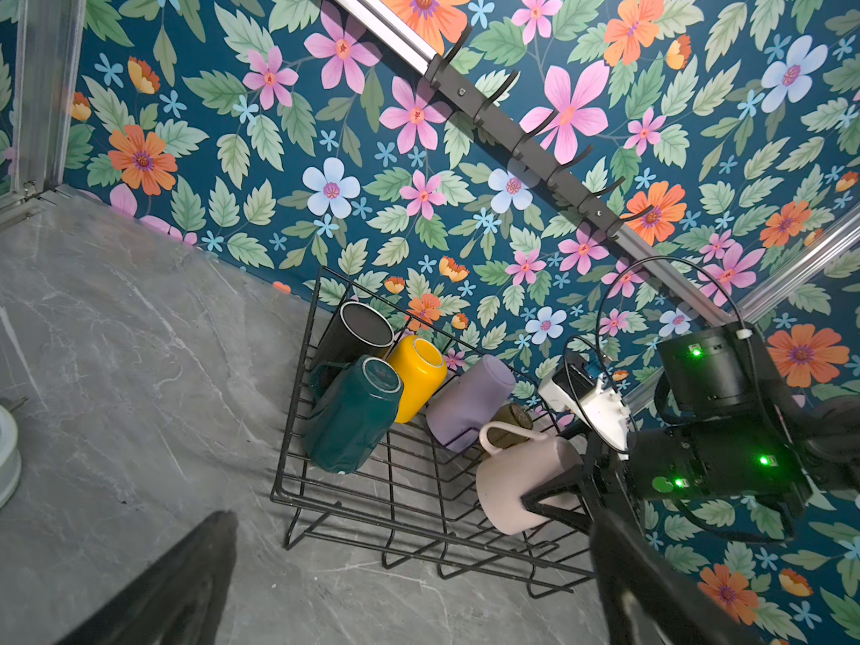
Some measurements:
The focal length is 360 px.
> How far is it, along the gripper's heading, from the fingertips to the yellow mug at <415, 359>? Report lengths in centimeters. A rough figure will do.
approximately 35 centimetres
> Is the white mug at <519, 466> positioned to the left or right of the gripper in this frame?
right
> Approach-axis distance from fingertips to the dish rack at <405, 509>, please. Report lengths in centimeters. A rough figure will do.
approximately 25 centimetres
> Determine the axial distance between the fingertips and the white mug at <519, 466>. Report lengths in centimeters. A rough figure will do.
approximately 22 centimetres
